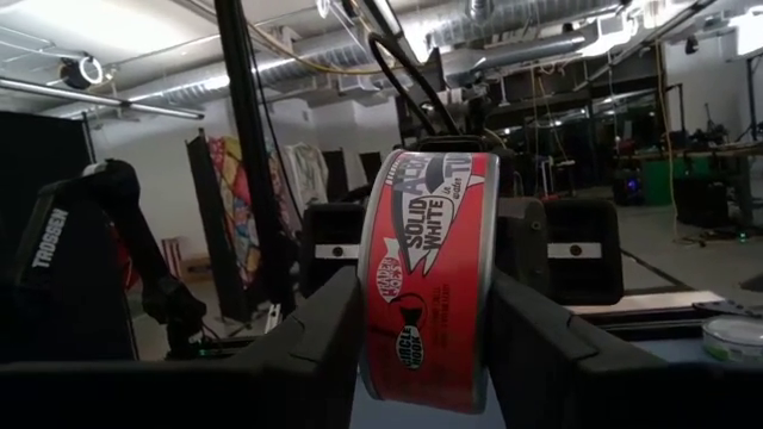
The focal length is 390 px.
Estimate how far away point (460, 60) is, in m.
4.937
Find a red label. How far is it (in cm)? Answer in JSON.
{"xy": [430, 274], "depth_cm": 9.2}
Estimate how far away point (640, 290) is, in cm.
271.0
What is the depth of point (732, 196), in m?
3.741
